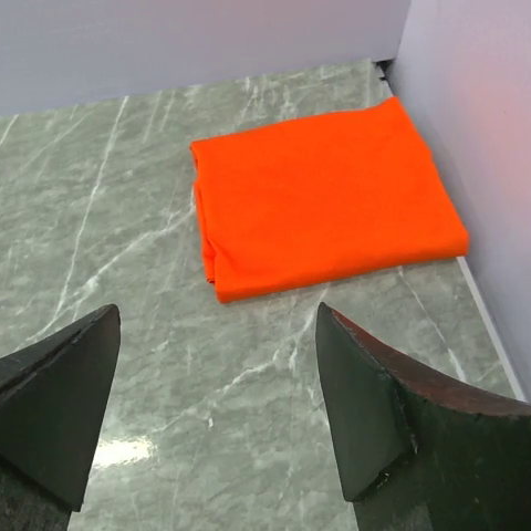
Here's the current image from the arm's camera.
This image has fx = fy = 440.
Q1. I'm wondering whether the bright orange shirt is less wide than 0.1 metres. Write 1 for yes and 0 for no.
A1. 0

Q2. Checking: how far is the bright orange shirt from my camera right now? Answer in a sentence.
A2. The bright orange shirt has a depth from the camera of 0.432 metres.

